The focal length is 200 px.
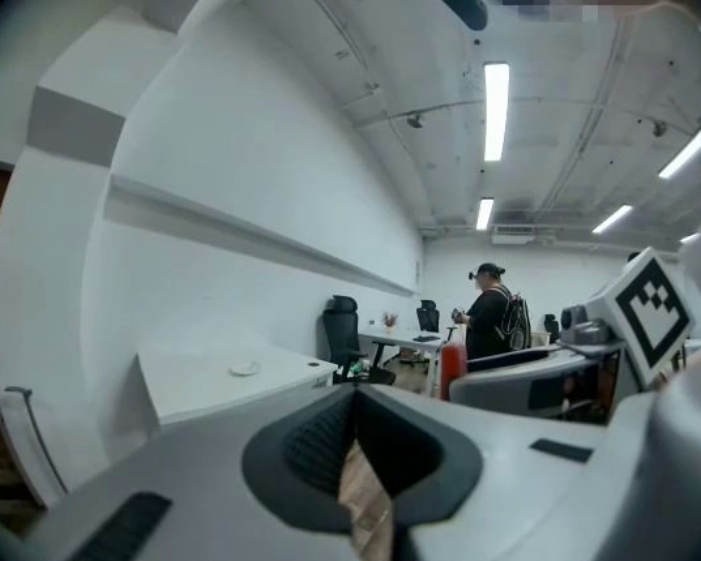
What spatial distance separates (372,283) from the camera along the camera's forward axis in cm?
260.5

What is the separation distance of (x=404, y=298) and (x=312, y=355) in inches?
102.51

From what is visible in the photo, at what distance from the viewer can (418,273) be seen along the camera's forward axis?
431.5cm

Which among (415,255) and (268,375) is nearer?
(268,375)

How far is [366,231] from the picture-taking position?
214.9 centimetres

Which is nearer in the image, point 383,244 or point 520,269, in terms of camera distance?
point 383,244

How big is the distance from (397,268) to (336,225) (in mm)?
1662

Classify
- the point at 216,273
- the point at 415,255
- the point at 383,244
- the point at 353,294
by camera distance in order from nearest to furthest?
the point at 216,273
the point at 353,294
the point at 383,244
the point at 415,255

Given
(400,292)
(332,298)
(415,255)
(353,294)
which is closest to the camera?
(332,298)

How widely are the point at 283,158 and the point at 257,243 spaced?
58.7 centimetres

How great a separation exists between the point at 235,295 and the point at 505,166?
11.898 ft

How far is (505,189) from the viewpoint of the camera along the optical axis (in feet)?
8.761

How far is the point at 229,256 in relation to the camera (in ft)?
3.408

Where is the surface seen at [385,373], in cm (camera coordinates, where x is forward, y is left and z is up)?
(161.8, -30.9, -82.9)

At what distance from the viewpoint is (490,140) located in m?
1.480

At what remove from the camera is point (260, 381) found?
673 mm

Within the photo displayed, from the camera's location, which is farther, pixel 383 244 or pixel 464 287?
pixel 464 287

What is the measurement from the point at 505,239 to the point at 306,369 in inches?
187.55

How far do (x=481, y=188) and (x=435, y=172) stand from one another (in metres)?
0.920

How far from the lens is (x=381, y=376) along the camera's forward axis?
5.200 ft

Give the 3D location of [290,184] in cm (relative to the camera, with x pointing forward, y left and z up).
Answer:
(122.2, 40.1, 64.0)

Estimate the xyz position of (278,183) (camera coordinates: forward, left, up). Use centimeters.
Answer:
(114.0, 45.2, 61.2)

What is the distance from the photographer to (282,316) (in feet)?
4.539
